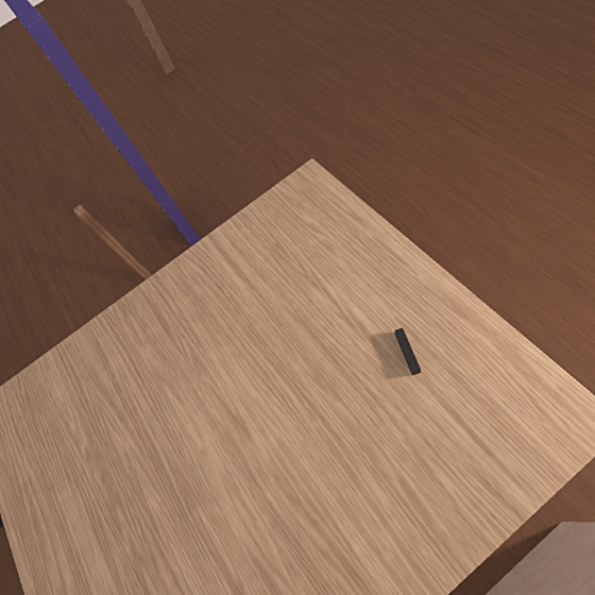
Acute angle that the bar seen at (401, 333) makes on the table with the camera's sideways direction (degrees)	74
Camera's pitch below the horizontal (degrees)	61
